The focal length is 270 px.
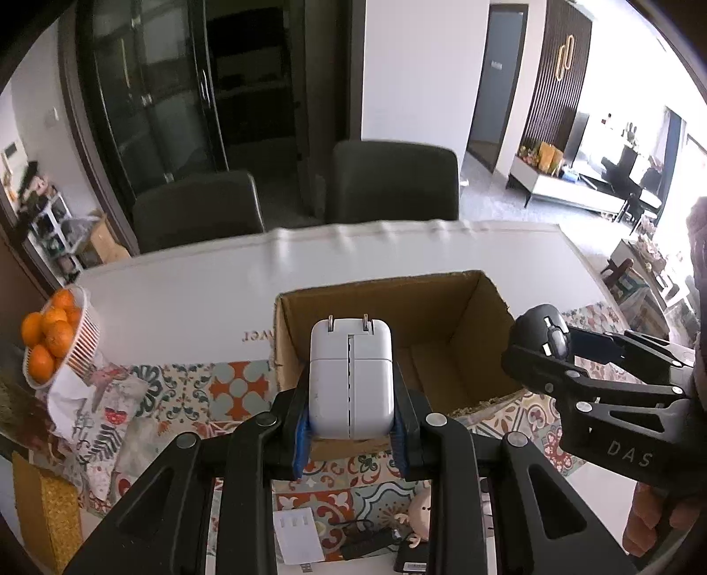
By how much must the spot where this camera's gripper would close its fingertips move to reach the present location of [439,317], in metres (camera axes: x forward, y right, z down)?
(0.204, 0.114, -0.014)

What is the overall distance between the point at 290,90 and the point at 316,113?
1.733 meters

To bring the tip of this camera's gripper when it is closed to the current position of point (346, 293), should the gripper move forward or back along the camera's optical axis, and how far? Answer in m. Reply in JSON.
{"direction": "forward", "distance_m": 0.142}

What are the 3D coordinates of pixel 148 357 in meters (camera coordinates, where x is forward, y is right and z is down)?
(0.371, -0.353, 0.098)

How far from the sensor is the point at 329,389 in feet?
0.288

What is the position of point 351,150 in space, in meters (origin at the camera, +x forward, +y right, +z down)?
(0.641, 0.001, -0.396)

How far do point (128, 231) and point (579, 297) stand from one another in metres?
2.230

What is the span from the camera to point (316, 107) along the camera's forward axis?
1181mm

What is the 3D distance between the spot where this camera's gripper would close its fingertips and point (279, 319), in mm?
137

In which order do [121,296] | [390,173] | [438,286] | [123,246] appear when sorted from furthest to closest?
[123,246] → [390,173] → [121,296] → [438,286]

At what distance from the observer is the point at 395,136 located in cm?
118.2

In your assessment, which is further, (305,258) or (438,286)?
(305,258)

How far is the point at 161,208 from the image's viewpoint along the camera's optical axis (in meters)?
0.530

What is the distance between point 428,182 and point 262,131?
2807 mm

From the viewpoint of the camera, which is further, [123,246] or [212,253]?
[123,246]

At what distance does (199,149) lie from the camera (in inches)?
45.34

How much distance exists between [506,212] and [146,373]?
101.20 inches

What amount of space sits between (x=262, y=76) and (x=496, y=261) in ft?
10.089

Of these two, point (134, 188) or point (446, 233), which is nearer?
point (446, 233)

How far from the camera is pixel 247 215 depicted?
1.870 ft

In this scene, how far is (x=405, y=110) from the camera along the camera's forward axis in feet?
3.497

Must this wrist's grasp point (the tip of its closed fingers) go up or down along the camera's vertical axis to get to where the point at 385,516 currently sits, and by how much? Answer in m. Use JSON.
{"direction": "down", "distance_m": 0.228}

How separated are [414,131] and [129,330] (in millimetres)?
1416

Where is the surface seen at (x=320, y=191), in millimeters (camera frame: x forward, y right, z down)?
(1613, -189, -687)

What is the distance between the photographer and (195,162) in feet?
3.965

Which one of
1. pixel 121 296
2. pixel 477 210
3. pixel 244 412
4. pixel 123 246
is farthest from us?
pixel 477 210

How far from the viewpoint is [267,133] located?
2640 millimetres
